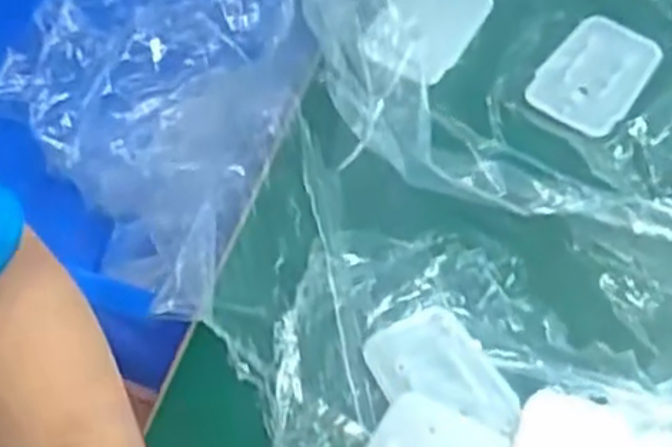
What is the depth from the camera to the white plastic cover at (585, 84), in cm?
43.1
